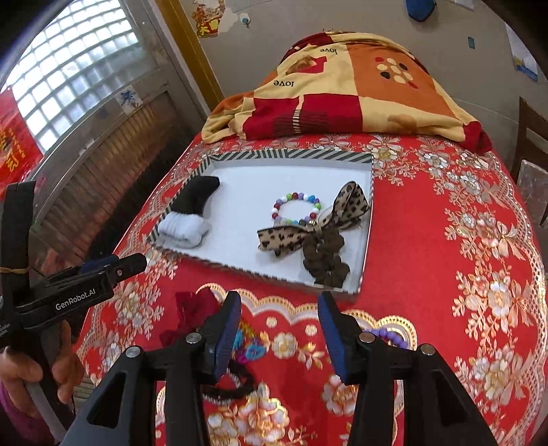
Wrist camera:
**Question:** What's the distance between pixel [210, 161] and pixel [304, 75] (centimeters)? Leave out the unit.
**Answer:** 33.0

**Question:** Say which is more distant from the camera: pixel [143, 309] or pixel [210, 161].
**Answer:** pixel [210, 161]

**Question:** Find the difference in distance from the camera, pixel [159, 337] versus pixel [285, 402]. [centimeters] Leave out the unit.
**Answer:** 5.0

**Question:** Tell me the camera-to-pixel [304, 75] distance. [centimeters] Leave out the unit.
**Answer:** 41.2

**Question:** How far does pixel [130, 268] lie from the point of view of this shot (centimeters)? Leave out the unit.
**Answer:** 15.7

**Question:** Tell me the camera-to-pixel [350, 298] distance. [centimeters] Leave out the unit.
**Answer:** 19.8

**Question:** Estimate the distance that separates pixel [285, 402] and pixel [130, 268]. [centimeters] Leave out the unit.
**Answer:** 19.8

